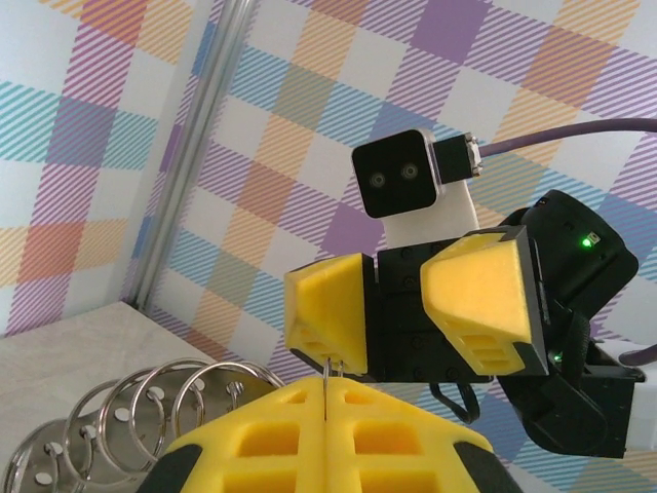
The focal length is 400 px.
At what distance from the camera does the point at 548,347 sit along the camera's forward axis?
0.808 ft

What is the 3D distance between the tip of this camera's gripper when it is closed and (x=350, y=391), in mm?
12

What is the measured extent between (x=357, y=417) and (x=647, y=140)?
0.672m

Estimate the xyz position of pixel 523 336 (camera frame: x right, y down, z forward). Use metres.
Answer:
(0.061, 0.027, 0.122)

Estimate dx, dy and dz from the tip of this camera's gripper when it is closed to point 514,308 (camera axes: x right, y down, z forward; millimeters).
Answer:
(58, -17, 30)

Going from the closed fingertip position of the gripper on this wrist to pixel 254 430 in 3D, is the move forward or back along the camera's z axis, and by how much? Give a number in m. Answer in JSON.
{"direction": "back", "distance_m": 0.022}

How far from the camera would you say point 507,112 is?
0.591 m

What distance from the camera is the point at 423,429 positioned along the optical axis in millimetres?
68

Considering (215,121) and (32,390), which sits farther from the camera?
(215,121)

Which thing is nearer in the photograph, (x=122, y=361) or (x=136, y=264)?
(x=122, y=361)

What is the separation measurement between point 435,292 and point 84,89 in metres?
0.558

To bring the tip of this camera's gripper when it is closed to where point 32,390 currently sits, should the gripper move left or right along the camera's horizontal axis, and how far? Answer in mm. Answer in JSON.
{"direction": "left", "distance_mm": 361}

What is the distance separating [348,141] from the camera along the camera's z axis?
2.178 feet

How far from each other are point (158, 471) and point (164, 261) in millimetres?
786

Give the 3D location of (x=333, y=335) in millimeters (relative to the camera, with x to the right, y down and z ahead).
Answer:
(4, 35, 161)

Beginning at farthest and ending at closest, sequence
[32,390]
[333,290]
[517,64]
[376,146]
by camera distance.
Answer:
[517,64]
[32,390]
[376,146]
[333,290]

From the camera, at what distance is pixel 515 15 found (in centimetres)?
57.0

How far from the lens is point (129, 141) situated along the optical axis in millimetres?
618

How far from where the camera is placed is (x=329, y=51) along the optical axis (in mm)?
653

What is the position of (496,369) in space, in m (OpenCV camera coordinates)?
(0.063, 0.044, 0.145)

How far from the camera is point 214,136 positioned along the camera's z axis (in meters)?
0.732

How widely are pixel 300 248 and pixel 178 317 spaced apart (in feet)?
0.986

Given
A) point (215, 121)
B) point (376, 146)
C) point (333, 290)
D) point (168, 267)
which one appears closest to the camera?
point (333, 290)

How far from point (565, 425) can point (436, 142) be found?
18.4 centimetres

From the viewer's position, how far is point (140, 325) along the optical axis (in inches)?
27.86

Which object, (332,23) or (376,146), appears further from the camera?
(332,23)

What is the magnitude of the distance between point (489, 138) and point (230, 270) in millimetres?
496
